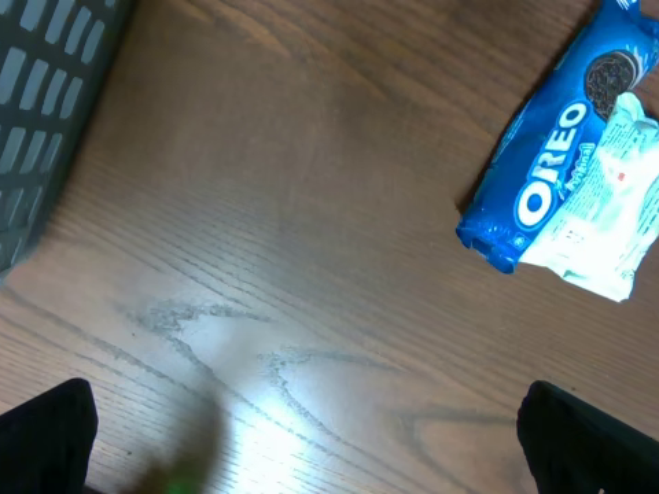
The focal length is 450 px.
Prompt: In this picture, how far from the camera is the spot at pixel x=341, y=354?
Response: ~34.5 centimeters

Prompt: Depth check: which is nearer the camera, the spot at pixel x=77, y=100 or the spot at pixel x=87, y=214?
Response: the spot at pixel x=77, y=100

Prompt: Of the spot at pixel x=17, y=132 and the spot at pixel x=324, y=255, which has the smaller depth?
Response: the spot at pixel x=17, y=132

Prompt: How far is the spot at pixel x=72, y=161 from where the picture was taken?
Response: ~31.5 centimeters

